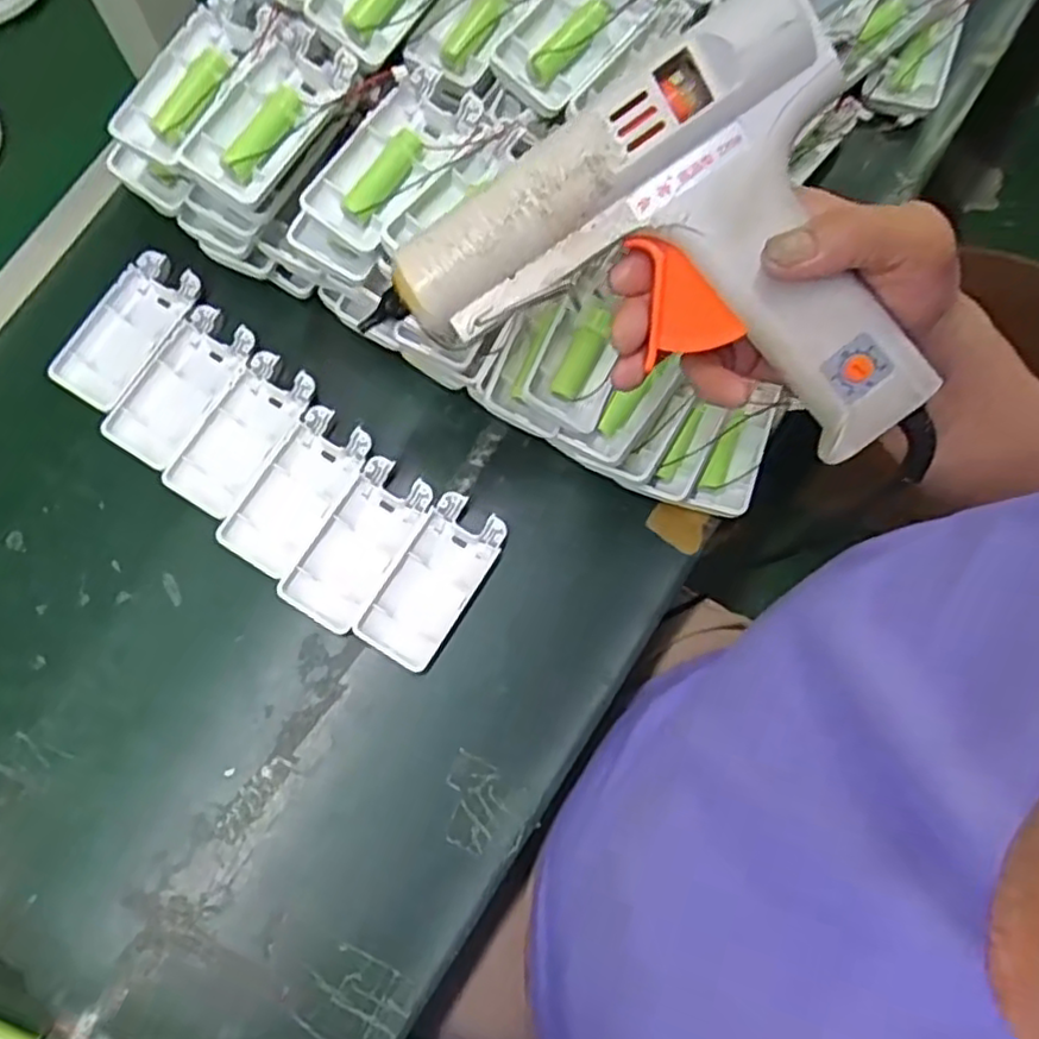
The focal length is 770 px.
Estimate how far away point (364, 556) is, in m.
0.411
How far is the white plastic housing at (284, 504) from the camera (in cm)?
42.1
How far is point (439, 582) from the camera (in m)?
0.409
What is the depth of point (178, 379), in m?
0.426
